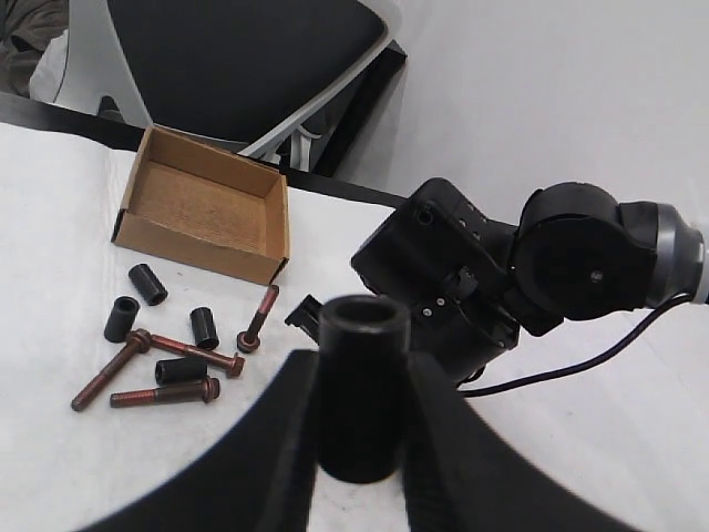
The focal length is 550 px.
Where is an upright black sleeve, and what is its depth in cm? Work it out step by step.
Pixel: (362, 426)
Opposite edges: (357, 483), (366, 295)
Size in pixels = sqrt((366 - 357)^2 + (483 - 295)^2) = 188 px
Physical size ≈ 3.7 cm
Distance = focal length * physical size / size in pixels = 550 * 3.7 / 188 = 10.8 cm
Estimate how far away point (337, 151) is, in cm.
184.3
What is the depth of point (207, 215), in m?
0.570
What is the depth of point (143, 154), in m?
0.528
